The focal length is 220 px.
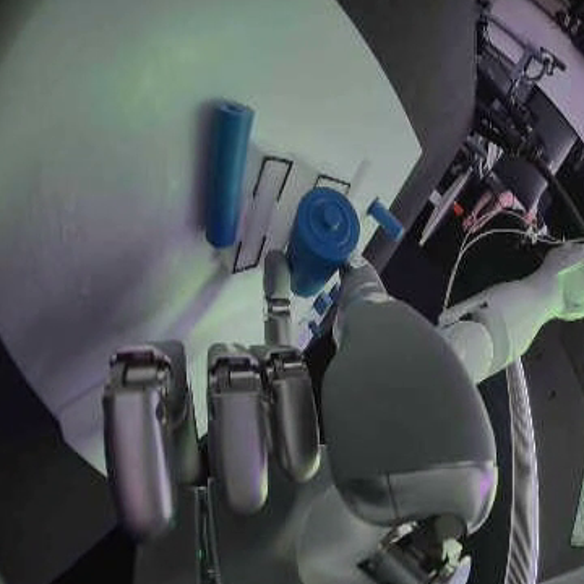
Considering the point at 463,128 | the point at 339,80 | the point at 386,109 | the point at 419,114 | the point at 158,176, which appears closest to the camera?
the point at 158,176

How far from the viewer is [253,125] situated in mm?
90

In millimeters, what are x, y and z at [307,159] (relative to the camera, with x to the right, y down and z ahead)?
(8, -65, 127)

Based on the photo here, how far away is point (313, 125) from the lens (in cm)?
11.3

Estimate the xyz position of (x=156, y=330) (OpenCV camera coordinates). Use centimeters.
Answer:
(-8.0, 1.6, 11.6)

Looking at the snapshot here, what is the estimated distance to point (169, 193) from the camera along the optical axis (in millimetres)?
82

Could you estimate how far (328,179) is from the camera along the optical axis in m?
0.122

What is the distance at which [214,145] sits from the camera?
0.075 metres

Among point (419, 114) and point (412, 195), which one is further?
point (412, 195)

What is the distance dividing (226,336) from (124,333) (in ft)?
0.296

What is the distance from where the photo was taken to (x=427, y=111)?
0.633 feet

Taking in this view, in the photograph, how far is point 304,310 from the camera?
0.289 m

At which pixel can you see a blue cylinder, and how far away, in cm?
(227, 169), 7.9 cm

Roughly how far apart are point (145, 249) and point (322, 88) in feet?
0.349

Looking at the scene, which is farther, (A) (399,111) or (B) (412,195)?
(B) (412,195)

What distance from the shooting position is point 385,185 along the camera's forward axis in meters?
0.236
